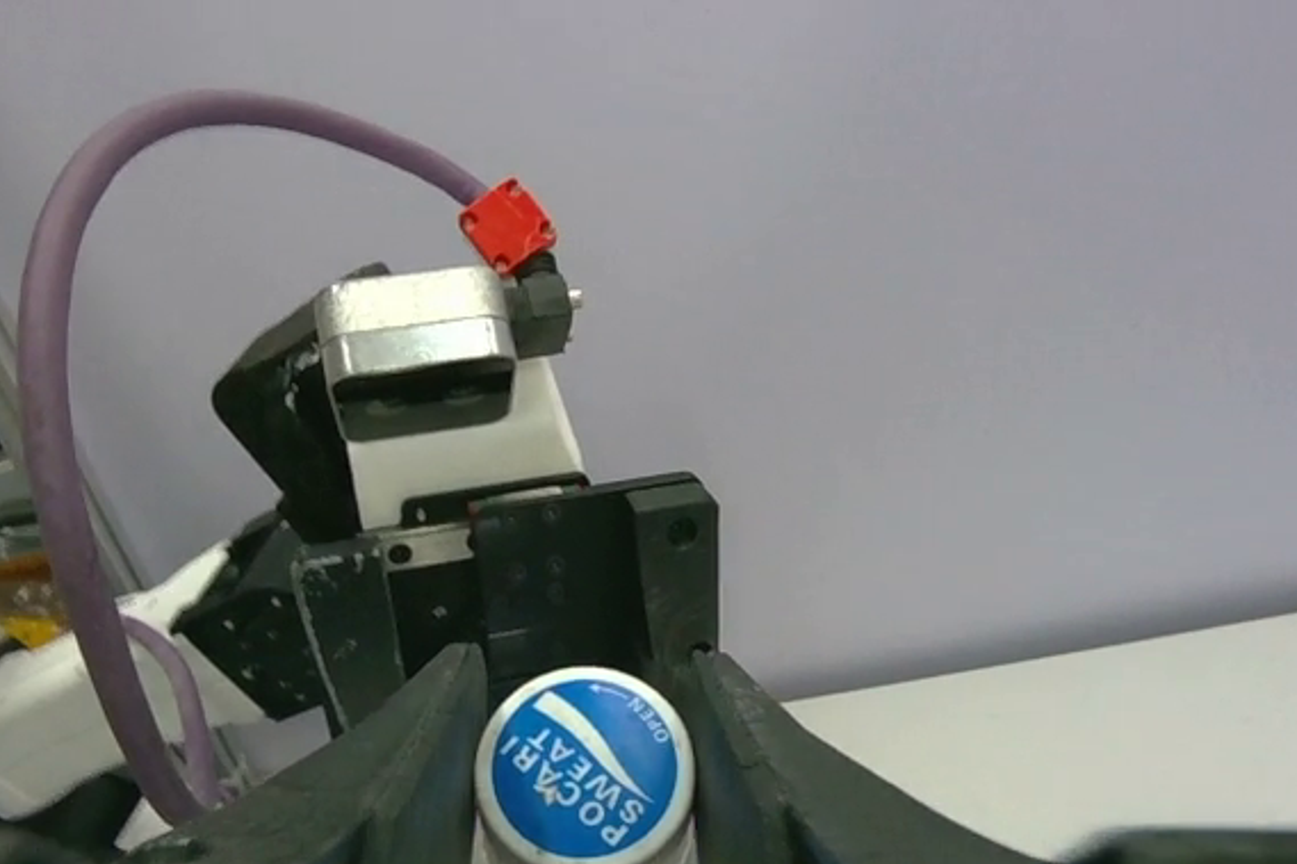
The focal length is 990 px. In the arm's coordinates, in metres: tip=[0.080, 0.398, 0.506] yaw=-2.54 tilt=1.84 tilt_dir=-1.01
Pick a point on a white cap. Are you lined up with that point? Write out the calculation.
White cap: pixel (586, 746)
Where the gripper would land, going straight down: below the picture
Offset right in the picture: about 0.001 m
Offset up in the picture: about -0.020 m (measured parallel to the ground, though from here the point appears above the landing spot)
Picture right, in the arm's axes = (cos(yaw), sin(yaw)) = (cos(-2.54), sin(-2.54)) = (-0.824, -0.566)
Picture up, in the arm's axes = (-sin(yaw), cos(yaw)) = (0.566, -0.824)
Move = offset right * picture right + offset up * picture up = 0.001 * (-0.824, -0.566) + (-0.020) * (0.566, -0.824) = (-0.012, 0.016) m
New position = tip + move = (0.080, 0.398) + (-0.012, 0.016) = (0.068, 0.414) m
Length of the move = sqrt((-0.012)^2 + 0.016^2) = 0.02000 m
Lined up (within 0.02 m)? 0.02000 >= 0.02, so no
